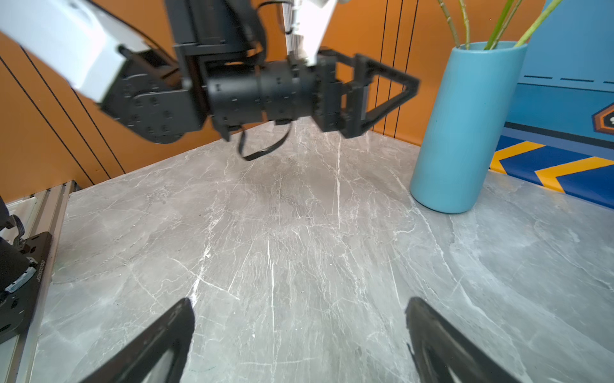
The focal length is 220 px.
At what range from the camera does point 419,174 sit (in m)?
0.352

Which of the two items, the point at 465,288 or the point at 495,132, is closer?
the point at 465,288

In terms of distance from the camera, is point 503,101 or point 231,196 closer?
point 503,101

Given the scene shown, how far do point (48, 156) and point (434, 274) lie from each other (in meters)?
0.824

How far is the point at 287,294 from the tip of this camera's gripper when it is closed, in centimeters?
19.1

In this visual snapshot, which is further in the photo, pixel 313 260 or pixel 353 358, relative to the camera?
pixel 313 260

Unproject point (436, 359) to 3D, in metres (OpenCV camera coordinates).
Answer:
(0.050, 0.060, 0.078)

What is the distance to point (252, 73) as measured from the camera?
20.9cm

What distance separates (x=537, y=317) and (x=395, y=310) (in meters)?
0.141

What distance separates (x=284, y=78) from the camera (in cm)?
21.2

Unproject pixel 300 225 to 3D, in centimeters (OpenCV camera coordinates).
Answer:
(0.2, 6.3, 35.6)

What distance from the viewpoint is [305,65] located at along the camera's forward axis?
0.714 ft

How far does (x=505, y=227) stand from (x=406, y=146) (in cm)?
26.3

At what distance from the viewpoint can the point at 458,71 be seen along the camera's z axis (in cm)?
26.2

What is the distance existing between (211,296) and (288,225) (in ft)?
0.472

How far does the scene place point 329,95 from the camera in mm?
201

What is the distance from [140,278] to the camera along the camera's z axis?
30.5cm

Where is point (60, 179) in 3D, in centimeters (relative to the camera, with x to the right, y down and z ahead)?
(-60.2, -1.4, 54.1)

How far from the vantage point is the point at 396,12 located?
489 mm

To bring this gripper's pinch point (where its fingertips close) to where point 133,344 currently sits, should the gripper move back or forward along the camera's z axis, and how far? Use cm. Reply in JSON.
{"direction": "back", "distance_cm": 2.5}

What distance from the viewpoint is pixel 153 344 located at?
0.231ft

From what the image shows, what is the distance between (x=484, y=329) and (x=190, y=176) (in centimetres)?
55.6

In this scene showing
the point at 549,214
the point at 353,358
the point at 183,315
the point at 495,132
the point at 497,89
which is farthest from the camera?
the point at 549,214

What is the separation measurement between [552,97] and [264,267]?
53.4 centimetres

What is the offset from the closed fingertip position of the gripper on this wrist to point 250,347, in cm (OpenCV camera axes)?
(-5.1, 11.1, 13.2)

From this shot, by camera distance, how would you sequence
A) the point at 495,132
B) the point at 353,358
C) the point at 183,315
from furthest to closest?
the point at 495,132
the point at 353,358
the point at 183,315

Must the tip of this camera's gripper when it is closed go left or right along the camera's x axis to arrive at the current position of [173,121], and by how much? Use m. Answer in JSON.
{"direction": "left", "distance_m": 0.115}
